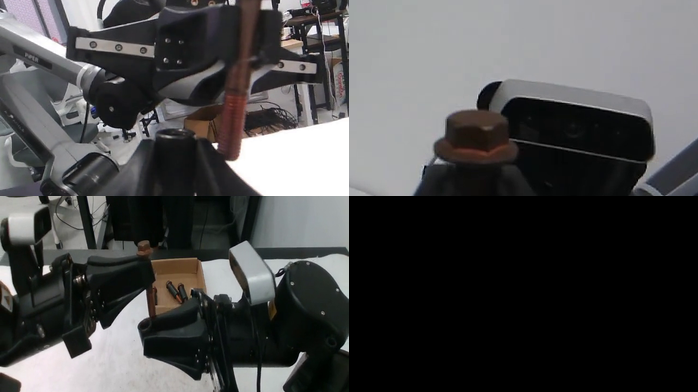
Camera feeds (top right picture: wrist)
Prompt: what is distance of the bolt seen at (474, 135) to the camera
Use a full sentence.
Response: The camera is separated from the bolt seen at (474, 135) by 10.5cm.

Prompt: Could you tell me whether the bolt seen at (474, 135) would fit into a gap 4cm wide?
Response: Yes.

